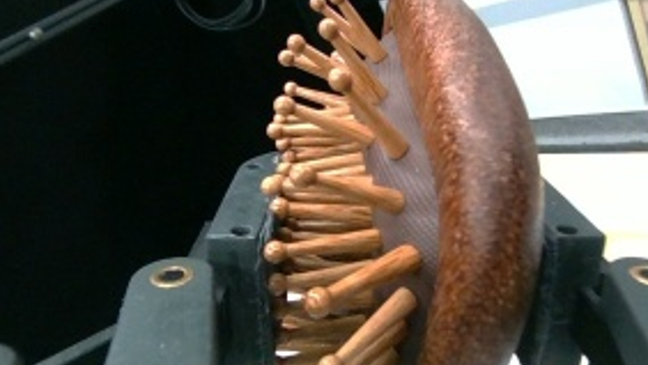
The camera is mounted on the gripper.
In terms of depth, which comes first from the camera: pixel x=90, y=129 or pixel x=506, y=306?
pixel x=506, y=306

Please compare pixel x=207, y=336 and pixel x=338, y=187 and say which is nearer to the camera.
pixel x=207, y=336

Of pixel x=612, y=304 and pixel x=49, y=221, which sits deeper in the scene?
pixel x=49, y=221

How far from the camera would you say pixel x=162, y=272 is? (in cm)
~7.7 cm

